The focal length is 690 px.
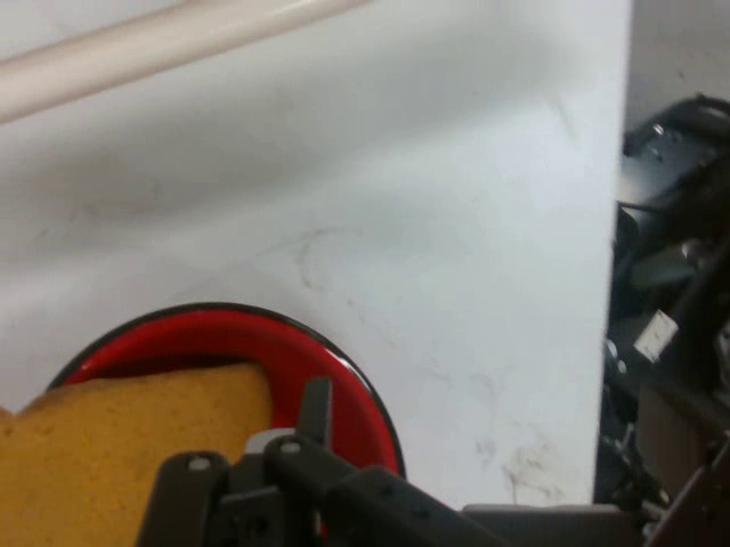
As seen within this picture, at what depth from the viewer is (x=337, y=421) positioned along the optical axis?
0.966 feet

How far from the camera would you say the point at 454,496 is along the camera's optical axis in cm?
33.5

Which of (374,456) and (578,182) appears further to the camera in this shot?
(578,182)

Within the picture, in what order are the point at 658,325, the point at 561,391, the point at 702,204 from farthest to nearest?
the point at 702,204 > the point at 658,325 > the point at 561,391

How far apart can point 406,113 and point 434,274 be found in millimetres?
87

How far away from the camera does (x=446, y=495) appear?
1.098 ft

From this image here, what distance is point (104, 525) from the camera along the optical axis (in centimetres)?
26.2

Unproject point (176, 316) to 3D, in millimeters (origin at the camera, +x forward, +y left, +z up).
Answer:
(282, 77, -18)

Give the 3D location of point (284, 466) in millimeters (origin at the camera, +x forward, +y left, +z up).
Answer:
(123, 14, -35)

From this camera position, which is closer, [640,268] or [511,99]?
[511,99]

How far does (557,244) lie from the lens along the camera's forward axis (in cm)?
35.5

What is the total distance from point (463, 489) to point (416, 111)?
19.3 cm

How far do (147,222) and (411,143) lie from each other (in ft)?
0.461

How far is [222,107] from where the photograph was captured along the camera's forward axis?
35.9cm

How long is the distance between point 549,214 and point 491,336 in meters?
0.071

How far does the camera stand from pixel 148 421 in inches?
11.00

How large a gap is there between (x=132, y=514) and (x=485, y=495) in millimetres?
162

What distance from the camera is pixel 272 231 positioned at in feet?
1.146

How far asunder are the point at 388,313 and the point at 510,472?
97 millimetres

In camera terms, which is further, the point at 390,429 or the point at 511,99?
the point at 511,99

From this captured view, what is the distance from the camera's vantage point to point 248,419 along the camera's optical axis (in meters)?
0.301

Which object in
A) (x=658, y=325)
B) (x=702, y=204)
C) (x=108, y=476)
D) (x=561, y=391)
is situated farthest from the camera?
(x=702, y=204)

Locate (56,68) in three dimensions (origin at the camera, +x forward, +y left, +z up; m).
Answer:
(0.237, 0.105, 0.069)
